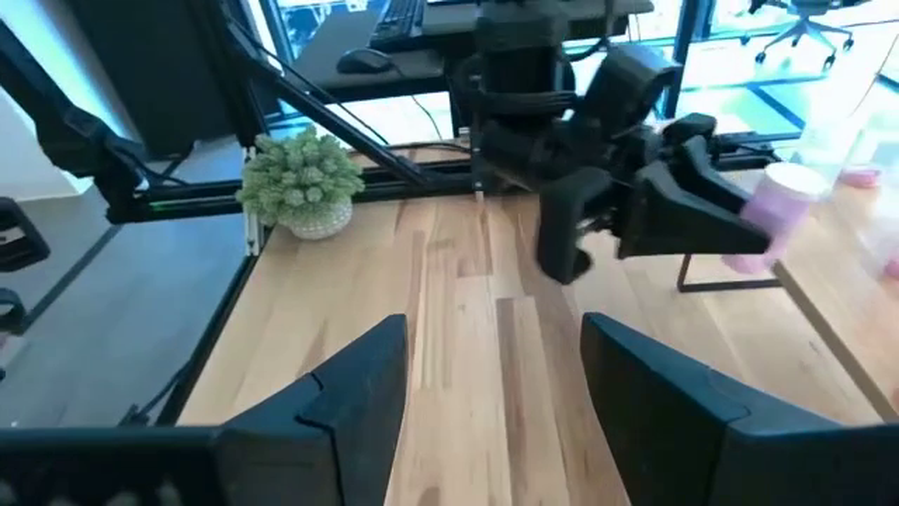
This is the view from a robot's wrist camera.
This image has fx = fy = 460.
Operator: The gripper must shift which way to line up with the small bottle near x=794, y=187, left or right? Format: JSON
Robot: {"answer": "right"}
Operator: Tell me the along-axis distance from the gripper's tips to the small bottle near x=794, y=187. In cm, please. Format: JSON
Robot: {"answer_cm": 15.3}
